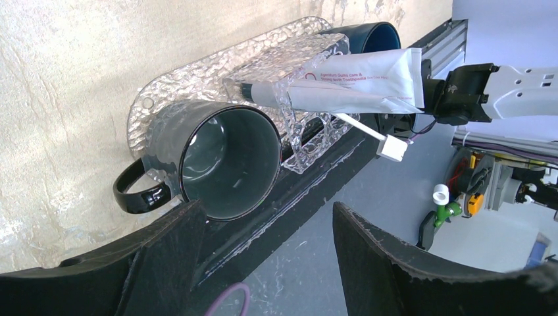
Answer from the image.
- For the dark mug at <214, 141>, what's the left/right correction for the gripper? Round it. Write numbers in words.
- Six centimetres left.
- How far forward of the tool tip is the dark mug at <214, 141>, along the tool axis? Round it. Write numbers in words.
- Twelve centimetres.
